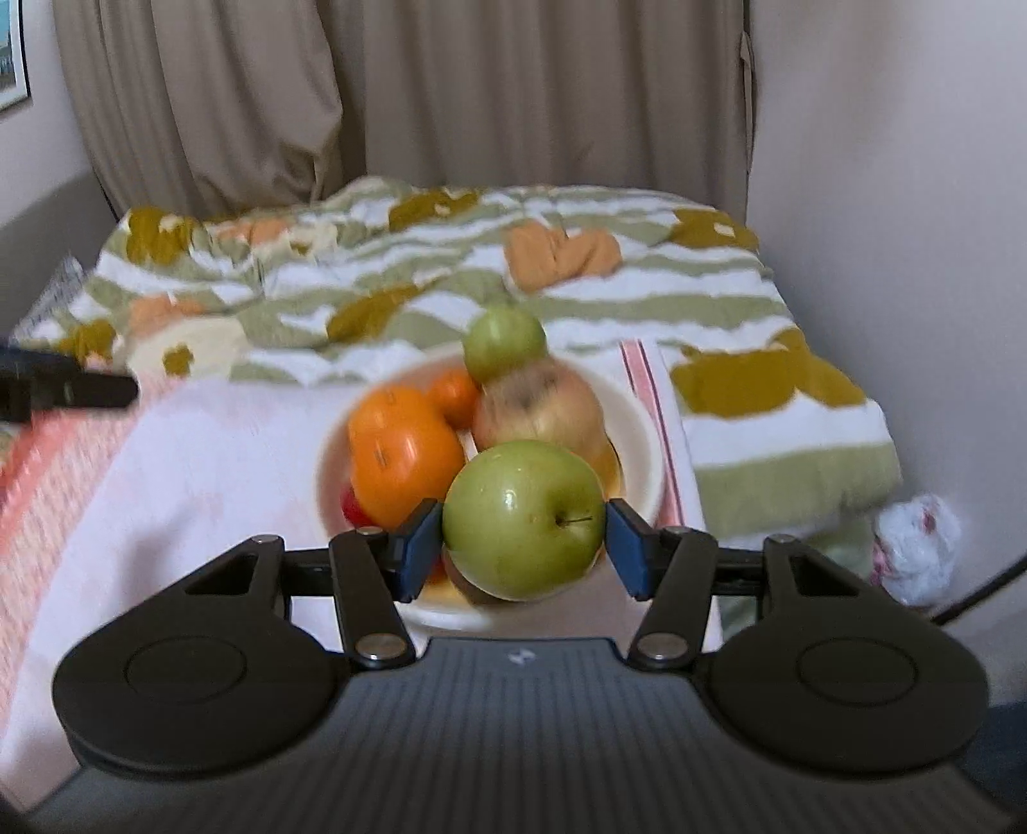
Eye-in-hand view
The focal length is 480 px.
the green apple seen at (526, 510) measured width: 4.5 cm.
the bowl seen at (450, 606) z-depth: 20.6 cm.
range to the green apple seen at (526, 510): 12.1 cm.
